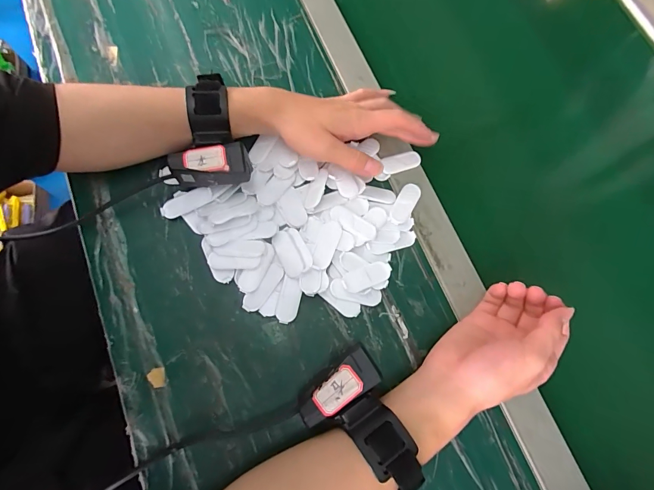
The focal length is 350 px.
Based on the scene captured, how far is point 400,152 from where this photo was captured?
38.1 centimetres

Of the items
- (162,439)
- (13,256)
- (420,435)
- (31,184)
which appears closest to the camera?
(420,435)

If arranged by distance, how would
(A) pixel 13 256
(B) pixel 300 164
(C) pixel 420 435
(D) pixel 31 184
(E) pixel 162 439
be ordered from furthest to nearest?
(D) pixel 31 184, (A) pixel 13 256, (B) pixel 300 164, (E) pixel 162 439, (C) pixel 420 435

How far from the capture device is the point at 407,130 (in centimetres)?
34.8

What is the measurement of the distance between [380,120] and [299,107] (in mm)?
78

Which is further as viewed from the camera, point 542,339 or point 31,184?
point 31,184

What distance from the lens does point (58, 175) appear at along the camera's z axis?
3.368 feet

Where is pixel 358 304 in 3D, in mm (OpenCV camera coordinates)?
(29, 55, 328)

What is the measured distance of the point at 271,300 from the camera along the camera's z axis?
322mm

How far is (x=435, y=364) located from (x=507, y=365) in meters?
0.05

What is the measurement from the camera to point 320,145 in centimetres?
32.3

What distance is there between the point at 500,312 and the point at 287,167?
0.24m

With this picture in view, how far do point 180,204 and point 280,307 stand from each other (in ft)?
0.46

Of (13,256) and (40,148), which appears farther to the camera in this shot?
(13,256)

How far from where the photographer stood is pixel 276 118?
327mm

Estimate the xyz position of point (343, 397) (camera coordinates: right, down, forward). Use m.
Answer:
(0.013, 0.117, 0.270)

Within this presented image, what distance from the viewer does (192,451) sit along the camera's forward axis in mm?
289

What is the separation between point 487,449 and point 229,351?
239 mm

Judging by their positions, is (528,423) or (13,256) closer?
(528,423)

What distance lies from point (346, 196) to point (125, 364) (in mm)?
250

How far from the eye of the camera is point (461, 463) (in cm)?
30.0

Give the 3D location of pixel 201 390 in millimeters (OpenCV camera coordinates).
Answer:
(-108, 124, 302)

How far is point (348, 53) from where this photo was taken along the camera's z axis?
0.42 metres
